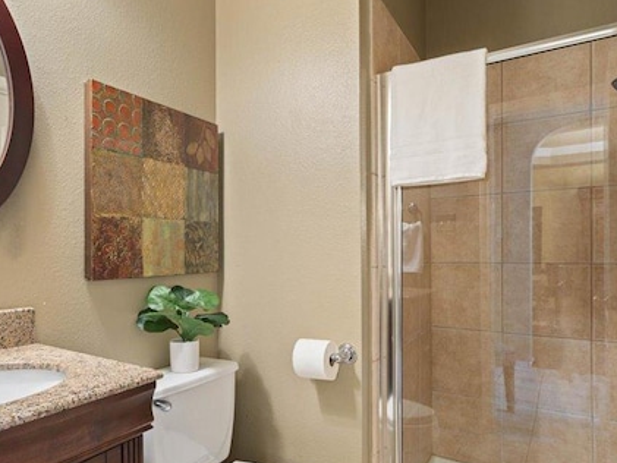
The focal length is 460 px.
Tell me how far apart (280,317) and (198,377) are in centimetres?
44

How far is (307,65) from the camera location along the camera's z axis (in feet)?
5.89

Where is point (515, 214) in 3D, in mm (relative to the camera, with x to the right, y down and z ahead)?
(844, -66, 2055)

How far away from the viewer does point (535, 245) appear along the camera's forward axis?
2089 mm

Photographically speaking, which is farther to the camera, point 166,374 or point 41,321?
point 166,374

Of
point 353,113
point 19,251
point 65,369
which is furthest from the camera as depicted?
point 353,113

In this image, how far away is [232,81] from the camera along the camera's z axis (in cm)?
195

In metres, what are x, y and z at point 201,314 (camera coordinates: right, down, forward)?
(-0.44, 0.34, 1.80)

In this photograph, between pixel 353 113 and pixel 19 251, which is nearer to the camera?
pixel 19 251

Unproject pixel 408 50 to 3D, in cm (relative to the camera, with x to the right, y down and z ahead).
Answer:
(44, -83, 224)

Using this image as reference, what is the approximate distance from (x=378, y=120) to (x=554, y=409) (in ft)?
4.79

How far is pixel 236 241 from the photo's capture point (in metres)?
1.91

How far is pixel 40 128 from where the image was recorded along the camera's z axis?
1242 mm

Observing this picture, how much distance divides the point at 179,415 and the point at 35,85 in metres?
1.08

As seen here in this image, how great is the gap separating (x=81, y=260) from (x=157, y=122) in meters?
0.57

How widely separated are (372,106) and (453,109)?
277 mm

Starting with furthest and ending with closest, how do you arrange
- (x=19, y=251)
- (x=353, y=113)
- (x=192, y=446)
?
(x=353, y=113)
(x=192, y=446)
(x=19, y=251)

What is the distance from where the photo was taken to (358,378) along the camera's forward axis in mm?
1664

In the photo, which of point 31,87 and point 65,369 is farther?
point 31,87

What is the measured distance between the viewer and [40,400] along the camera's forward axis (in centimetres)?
73

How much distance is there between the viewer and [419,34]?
2.66 meters

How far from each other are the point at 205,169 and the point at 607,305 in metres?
1.74

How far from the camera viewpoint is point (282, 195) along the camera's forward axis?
71.5 inches
